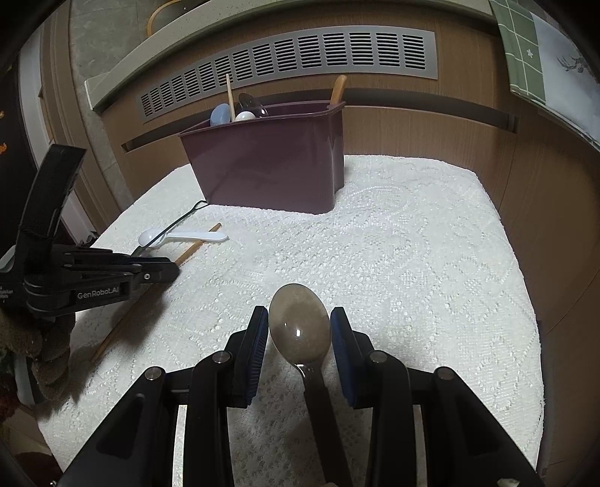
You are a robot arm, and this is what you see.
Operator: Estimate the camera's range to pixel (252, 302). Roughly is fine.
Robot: 17 cm
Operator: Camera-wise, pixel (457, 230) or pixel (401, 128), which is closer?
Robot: pixel (457, 230)
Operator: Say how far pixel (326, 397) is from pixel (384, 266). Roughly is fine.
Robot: 11 cm
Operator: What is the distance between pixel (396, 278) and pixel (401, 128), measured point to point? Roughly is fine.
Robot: 25 cm
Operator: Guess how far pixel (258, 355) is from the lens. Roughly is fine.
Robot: 9 cm
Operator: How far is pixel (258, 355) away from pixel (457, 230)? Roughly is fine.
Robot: 21 cm
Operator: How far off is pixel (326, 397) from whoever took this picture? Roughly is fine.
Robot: 11 cm
